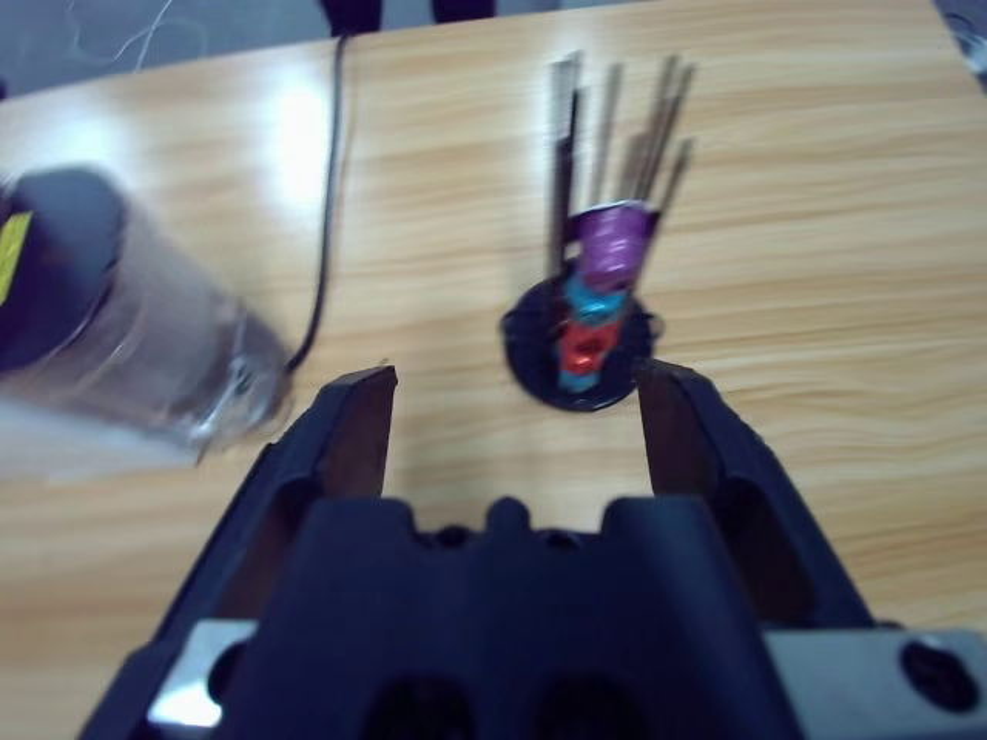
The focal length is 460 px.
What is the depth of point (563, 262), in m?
0.210
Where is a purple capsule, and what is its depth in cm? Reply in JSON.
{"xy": [614, 232], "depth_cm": 17.7}
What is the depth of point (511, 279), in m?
0.365
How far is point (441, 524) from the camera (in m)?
0.311
